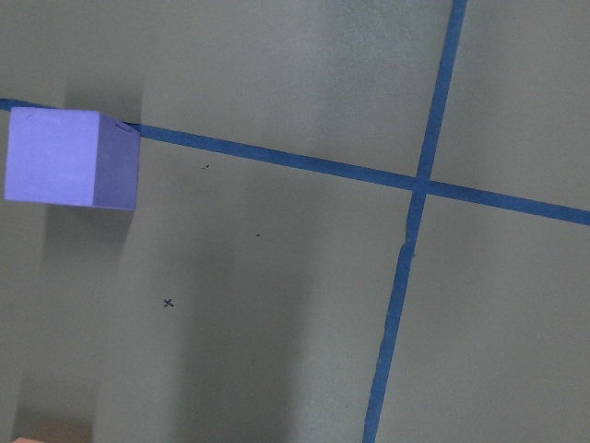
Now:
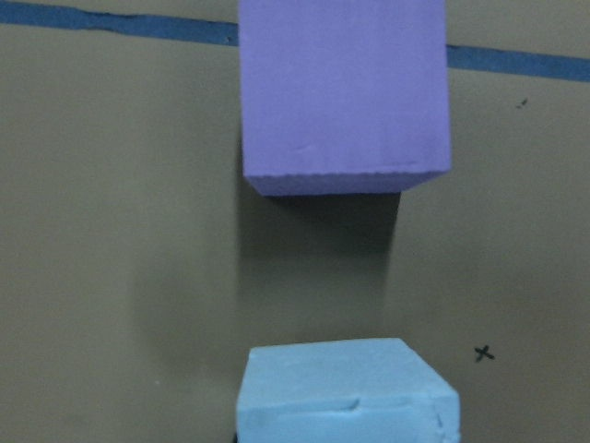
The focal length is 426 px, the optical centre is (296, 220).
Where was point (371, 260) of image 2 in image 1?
[114, 245]
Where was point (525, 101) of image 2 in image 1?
[208, 165]
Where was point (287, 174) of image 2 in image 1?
[22, 200]
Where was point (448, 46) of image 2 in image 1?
[169, 130]
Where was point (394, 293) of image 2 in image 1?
[124, 264]
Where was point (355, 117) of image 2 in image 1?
[53, 177]
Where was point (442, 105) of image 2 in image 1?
[92, 175]
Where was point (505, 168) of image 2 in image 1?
[192, 202]
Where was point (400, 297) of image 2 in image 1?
[127, 267]
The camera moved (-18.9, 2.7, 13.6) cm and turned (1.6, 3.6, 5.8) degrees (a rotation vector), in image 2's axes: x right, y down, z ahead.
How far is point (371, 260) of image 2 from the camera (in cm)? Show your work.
In image 1: (114, 245)
Lens distortion: small
Corrected for the turn = (114, 245) rotated by (-1.6, -3.6, -5.8) degrees = (85, 278)
Shift in x = 85 - 371 = -286 px
Pixels from centre = 85 - 296 = -211 px
Depth = (focal length * move right - pixels from centre * move ahead) / shift = (426 * (-18.9) - (-211) * 13.6) / (-286) = (-8051.4 - (-2869.6)) / (-286) = -5181.8 / (-286) = 18.1 cm
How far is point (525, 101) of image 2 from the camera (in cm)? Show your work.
In image 1: (208, 165)
Lens distortion: small
Corrected for the turn = (208, 165) rotated by (-1.6, -3.6, -5.8) degrees = (175, 187)
Shift in x = 175 - 525 = -350 px
Pixels from centre = 175 - 296 = -121 px
Depth = (focal length * move right - pixels from centre * move ahead) / shift = (426 * (-18.9) - (-121) * 13.6) / (-350) = (-8051.4 - (-1645.6)) / (-350) = -6405.8 / (-350) = 18.3 cm
